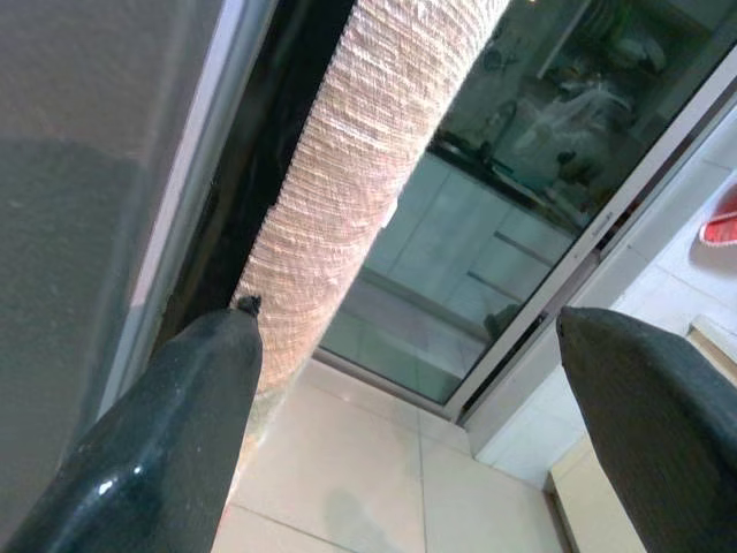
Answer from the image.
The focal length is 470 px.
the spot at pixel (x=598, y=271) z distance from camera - 1.180 meters
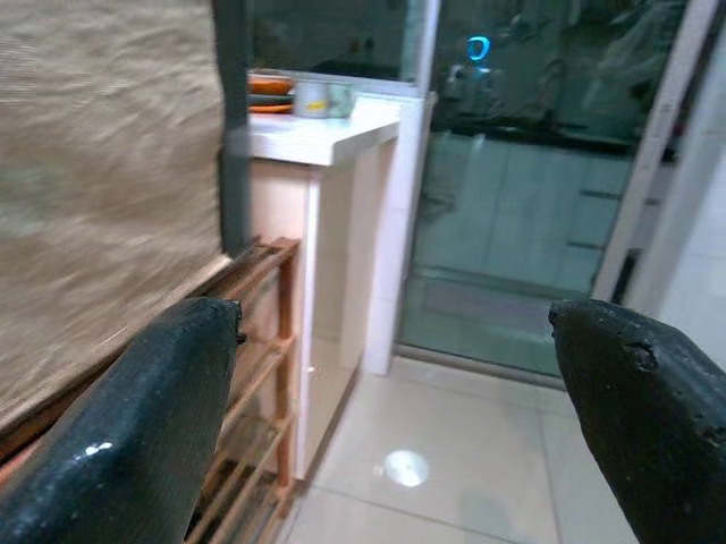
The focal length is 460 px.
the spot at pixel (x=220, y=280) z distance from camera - 0.535 meters
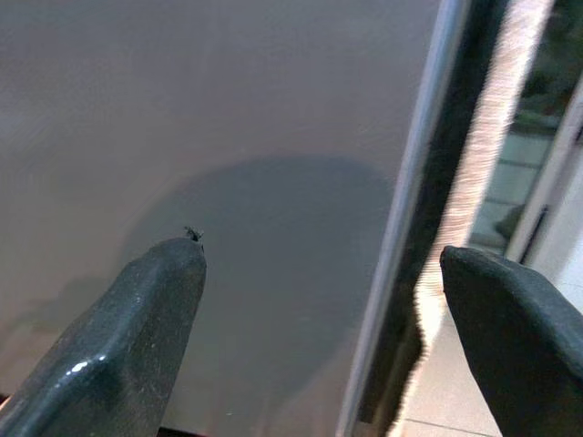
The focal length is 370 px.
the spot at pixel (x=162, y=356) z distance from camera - 0.071 meters
